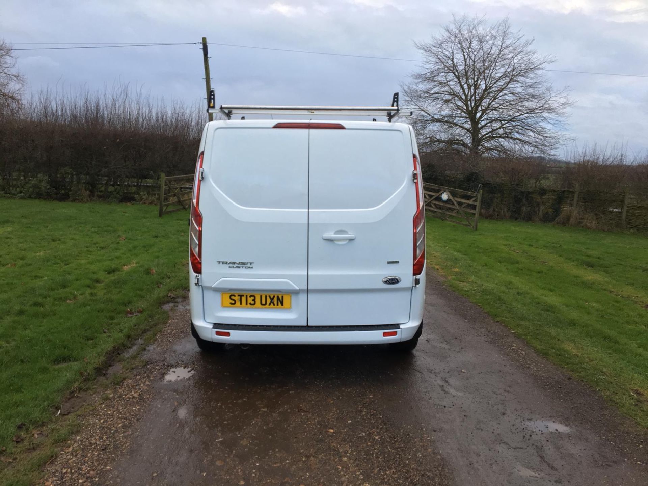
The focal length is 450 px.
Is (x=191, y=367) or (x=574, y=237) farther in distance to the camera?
(x=574, y=237)

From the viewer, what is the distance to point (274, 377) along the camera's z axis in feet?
13.3

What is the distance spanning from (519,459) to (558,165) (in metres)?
20.7

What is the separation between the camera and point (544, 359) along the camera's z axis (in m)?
4.66

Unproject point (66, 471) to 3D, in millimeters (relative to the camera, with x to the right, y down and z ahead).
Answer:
(-1550, 1378, 2684)

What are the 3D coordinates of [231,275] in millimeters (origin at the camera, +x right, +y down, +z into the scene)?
(-761, 269, 3652)

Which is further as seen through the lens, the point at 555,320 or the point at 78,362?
the point at 555,320

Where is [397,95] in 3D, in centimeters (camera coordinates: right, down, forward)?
(71, -143, 434)

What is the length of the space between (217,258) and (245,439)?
1392mm

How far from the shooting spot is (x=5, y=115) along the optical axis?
1936cm

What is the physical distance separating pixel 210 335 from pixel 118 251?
6202mm

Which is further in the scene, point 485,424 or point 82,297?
point 82,297

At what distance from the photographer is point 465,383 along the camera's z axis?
4039 mm

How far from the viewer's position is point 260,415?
132 inches

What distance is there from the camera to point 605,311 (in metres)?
6.71

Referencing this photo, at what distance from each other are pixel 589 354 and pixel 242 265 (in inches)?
152

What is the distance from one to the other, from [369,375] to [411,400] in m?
0.56

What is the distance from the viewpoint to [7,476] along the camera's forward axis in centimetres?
261

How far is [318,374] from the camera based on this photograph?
163 inches

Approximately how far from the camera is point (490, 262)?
10.2 meters

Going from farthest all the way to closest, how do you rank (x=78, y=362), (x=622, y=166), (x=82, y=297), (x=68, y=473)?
(x=622, y=166)
(x=82, y=297)
(x=78, y=362)
(x=68, y=473)

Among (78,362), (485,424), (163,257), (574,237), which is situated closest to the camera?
(485,424)

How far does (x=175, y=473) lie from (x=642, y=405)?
12.1 ft
